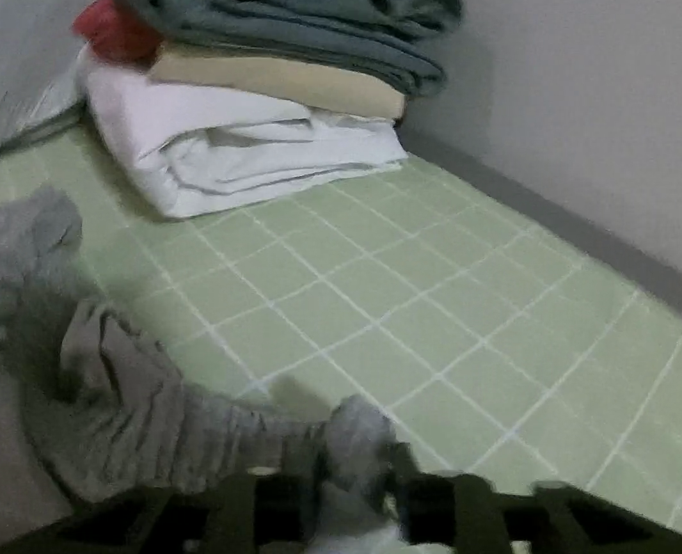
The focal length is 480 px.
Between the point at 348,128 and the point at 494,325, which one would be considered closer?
the point at 494,325

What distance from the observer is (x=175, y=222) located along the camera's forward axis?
32.3 cm

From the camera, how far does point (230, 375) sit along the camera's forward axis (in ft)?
0.727

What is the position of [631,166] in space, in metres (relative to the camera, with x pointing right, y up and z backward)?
(0.214, 0.089, -0.301)

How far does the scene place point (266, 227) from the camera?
0.320 metres

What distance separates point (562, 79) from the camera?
31.8cm

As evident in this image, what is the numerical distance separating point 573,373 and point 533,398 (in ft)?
0.112

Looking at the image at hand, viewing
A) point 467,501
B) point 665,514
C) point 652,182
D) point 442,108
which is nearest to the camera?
point 467,501

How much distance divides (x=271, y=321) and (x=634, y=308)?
9.19 inches

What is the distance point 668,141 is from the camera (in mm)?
270

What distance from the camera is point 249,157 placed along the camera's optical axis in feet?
1.060

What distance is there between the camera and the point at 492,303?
27.1 cm

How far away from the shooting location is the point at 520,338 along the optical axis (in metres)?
0.250

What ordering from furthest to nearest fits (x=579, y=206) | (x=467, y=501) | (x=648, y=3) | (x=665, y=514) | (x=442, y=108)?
(x=442, y=108) > (x=579, y=206) > (x=648, y=3) > (x=665, y=514) > (x=467, y=501)

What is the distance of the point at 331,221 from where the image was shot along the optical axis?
0.328 m

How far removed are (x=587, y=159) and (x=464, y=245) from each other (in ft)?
0.432

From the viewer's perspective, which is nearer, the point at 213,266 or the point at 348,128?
the point at 213,266

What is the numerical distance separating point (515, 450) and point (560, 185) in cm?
24.8

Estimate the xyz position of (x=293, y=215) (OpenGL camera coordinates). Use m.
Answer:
(-0.033, 0.043, -0.333)

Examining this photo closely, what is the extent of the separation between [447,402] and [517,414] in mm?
35

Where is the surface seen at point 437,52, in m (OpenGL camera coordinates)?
(0.085, 0.207, -0.394)

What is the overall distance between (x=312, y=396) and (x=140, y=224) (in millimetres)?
196
